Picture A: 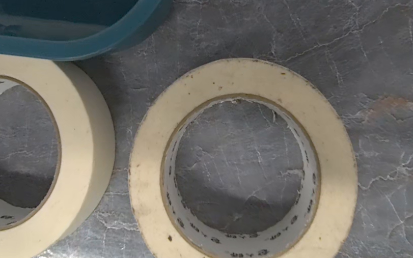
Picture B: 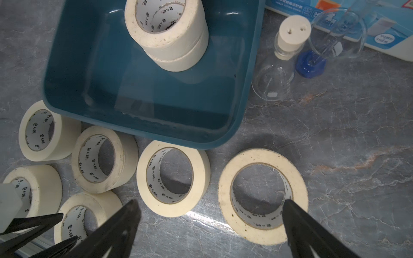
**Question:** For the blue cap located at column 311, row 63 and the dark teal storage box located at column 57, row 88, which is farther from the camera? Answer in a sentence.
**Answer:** That would be the dark teal storage box.

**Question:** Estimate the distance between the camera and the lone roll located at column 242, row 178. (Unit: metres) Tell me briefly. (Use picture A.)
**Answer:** 0.216 m or so.

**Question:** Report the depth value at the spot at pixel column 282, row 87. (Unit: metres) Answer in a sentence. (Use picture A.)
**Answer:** I'd say 0.175 m.

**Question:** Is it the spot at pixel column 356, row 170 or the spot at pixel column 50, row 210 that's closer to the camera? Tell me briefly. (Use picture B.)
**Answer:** Should be the spot at pixel column 356, row 170.

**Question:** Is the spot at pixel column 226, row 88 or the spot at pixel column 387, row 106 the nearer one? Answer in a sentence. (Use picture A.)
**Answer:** The closer one is the spot at pixel column 226, row 88.

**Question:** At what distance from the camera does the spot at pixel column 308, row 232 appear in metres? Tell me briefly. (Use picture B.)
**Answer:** Looks like 0.074 m.

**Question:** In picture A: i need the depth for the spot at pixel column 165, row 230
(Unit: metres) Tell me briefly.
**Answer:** Somewhere near 0.182 m.

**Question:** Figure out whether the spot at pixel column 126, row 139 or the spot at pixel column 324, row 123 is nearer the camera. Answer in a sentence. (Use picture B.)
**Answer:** It's the spot at pixel column 324, row 123.

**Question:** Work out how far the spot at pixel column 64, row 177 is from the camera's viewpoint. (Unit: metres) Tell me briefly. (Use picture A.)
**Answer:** Roughly 0.185 m.

